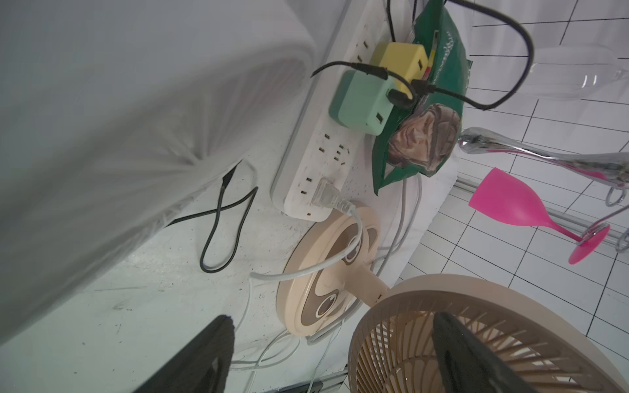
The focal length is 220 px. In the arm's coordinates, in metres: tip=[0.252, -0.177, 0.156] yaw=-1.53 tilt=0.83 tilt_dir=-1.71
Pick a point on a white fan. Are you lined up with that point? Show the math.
White fan: pixel (141, 87)
Spot straight below the gripper: (194, 195)
Error right in the picture ≈ -0.006 m
Error up in the picture ≈ 0.072 m
Picture right, in the arm's axes = (cos(yaw), sin(yaw)) = (cos(-1.53), sin(-1.53)) = (0.041, -0.999)
Picture up, in the arm's axes = (-sin(yaw), cos(yaw)) = (0.999, 0.041)
Move = error right × picture right + error up × picture up = -0.006 × (0.041, -0.999) + 0.072 × (0.999, 0.041) = (0.072, 0.009) m
Goal = tip + move = (0.252, -0.177) + (0.072, 0.009) = (0.324, -0.168) m
Distance to move = √(0.072² + 0.009²) = 0.073 m
Lined up (within 0.02 m)? 0.073 ≥ 0.02, so no
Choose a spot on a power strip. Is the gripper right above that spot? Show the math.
Power strip: pixel (319, 154)
Spot straight below the gripper: (194, 195)
Error right in the picture ≈ 0.109 m
Error up in the picture ≈ 0.005 m
Picture right, in the arm's axes = (cos(yaw), sin(yaw)) = (cos(-1.53), sin(-1.53)) = (0.041, -0.999)
Picture up, in the arm's axes = (-sin(yaw), cos(yaw)) = (0.999, 0.041)
Move = error right × picture right + error up × picture up = 0.109 × (0.041, -0.999) + 0.005 × (0.999, 0.041) = (0.009, -0.109) m
Goal = tip + move = (0.252, -0.177) + (0.009, -0.109) = (0.261, -0.286) m
Distance to move = √(0.009² + (-0.109)²) = 0.109 m
Lined up (within 0.02 m)? 0.109 ≥ 0.02, so no
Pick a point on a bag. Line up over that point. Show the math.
Bag: pixel (413, 145)
Spot straight below the gripper: (194, 195)
Error right in the picture ≈ 0.190 m
Error up in the picture ≈ 0.006 m
Picture right, in the arm's axes = (cos(yaw), sin(yaw)) = (cos(-1.53), sin(-1.53)) = (0.041, -0.999)
Picture up, in the arm's axes = (-sin(yaw), cos(yaw)) = (0.999, 0.041)
Move = error right × picture right + error up × picture up = 0.190 × (0.041, -0.999) + 0.006 × (0.999, 0.041) = (0.014, -0.190) m
Goal = tip + move = (0.252, -0.177) + (0.014, -0.190) = (0.266, -0.367) m
Distance to move = √(0.014² + (-0.190)²) = 0.191 m
Already lined up (within 0.02 m)? 0.191 ≥ 0.02, so no
